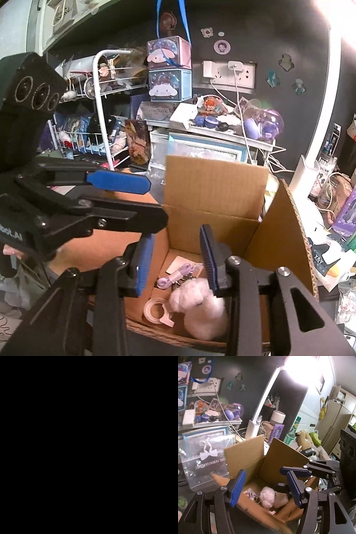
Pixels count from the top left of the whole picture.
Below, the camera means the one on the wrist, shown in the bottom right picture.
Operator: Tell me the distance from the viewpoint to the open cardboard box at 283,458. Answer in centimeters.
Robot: About 24.6 centimeters.
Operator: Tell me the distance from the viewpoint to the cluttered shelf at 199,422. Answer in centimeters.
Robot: About 22.6 centimeters.
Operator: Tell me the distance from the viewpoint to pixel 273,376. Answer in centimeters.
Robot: About 29.6 centimeters.
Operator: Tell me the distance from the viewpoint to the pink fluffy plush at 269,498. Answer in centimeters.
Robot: About 21.1 centimeters.
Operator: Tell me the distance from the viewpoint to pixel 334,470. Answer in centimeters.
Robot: About 13.2 centimeters.
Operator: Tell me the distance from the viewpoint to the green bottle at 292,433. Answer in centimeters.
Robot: About 45.0 centimeters.
